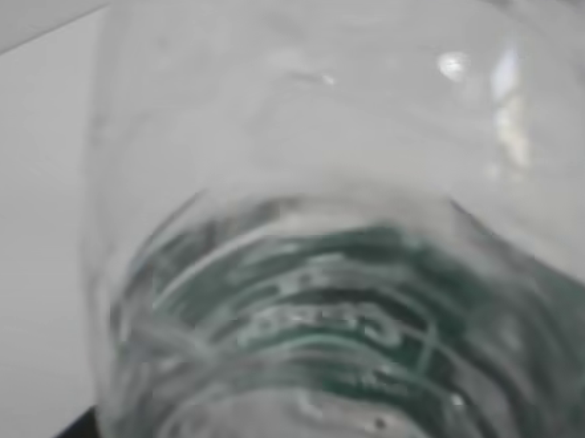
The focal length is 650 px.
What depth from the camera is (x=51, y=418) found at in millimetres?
207

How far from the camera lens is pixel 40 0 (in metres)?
0.526

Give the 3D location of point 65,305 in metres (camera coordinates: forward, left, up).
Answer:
(0.251, 0.085, -0.032)

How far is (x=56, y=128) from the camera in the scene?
37.9 centimetres

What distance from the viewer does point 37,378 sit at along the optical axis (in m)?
0.221

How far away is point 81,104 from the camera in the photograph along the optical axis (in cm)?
40.6

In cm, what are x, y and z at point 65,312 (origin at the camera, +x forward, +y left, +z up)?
(24.8, 8.3, -3.4)

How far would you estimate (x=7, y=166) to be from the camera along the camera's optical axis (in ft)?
1.123

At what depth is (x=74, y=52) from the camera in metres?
0.484

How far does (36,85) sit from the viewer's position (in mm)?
433

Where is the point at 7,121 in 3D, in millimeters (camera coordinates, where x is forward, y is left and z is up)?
(388, 165, 57)

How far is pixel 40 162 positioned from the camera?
1.132 ft
